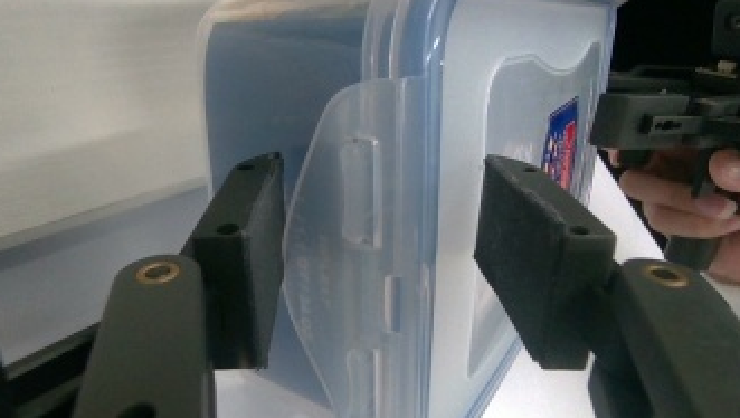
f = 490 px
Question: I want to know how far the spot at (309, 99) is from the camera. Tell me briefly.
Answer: Approximately 114 mm.

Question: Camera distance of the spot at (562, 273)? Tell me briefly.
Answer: Estimated at 79 mm.

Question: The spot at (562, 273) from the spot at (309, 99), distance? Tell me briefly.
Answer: roughly 67 mm

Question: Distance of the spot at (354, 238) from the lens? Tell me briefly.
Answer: Roughly 104 mm.

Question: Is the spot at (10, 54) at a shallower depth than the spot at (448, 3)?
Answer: No.

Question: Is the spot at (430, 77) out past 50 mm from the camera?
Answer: Yes.

